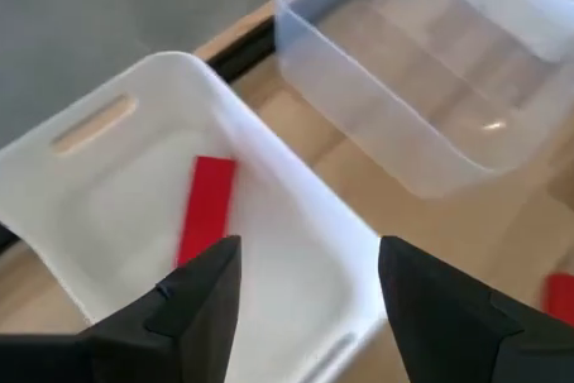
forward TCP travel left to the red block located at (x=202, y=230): 152 mm
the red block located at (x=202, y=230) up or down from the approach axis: Down
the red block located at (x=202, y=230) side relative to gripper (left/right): Left
